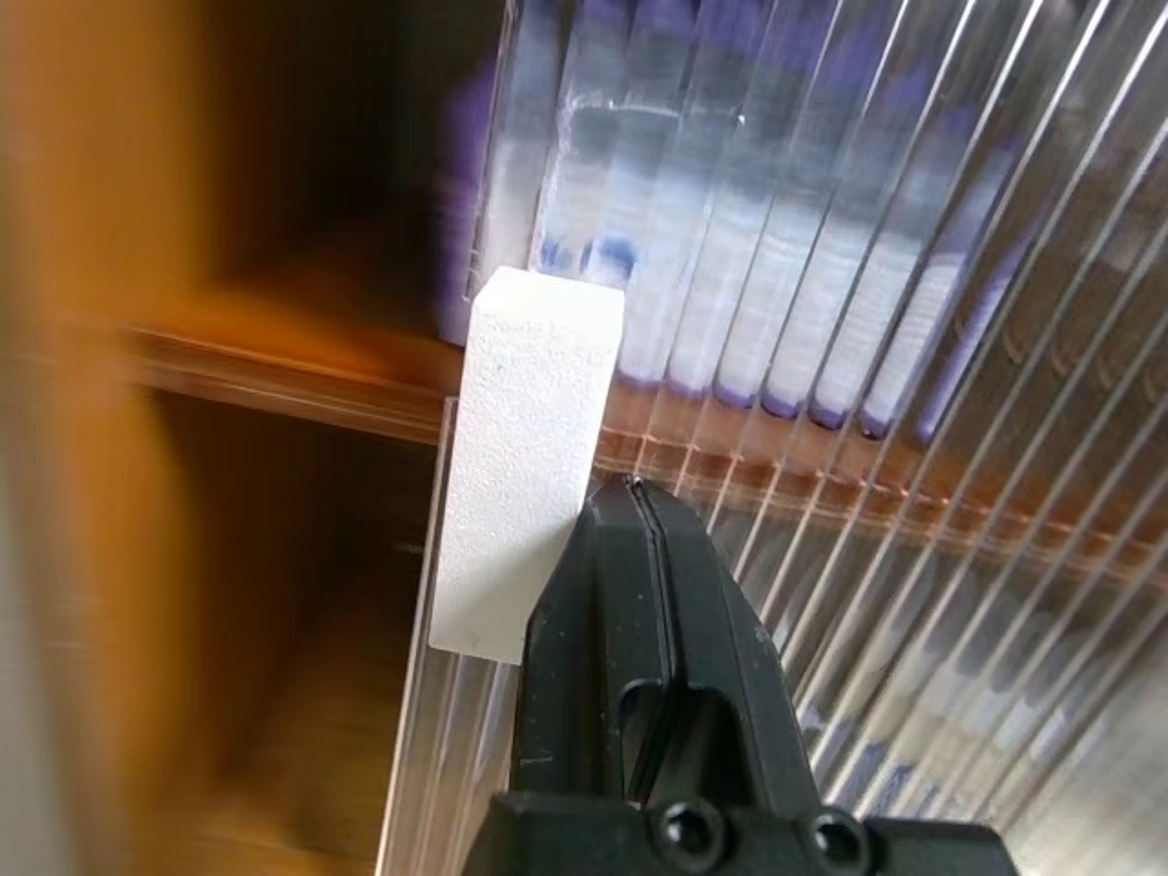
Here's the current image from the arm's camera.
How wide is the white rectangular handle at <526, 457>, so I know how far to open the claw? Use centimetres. Around 1.9 centimetres, I'd say.
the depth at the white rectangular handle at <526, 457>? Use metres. Somewhere near 0.094 metres.
